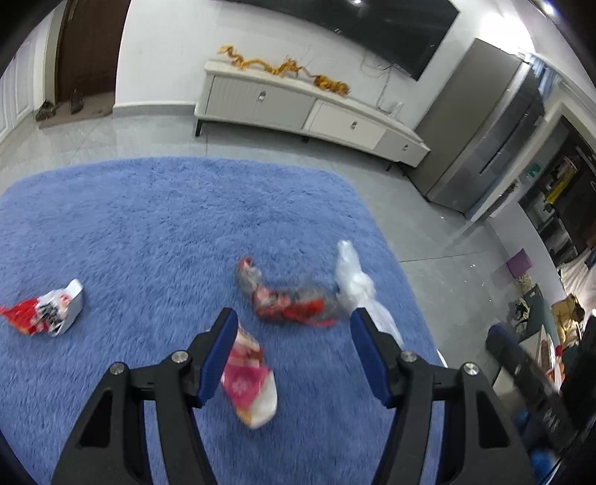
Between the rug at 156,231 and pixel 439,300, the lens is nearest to the rug at 156,231.
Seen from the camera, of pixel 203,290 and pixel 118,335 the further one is pixel 203,290.
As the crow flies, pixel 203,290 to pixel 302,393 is 119 mm.
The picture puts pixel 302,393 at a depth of 160 mm.
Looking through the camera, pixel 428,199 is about 1841 mm away.
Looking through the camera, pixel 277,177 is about 302 mm away.
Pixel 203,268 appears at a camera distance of 191 mm.
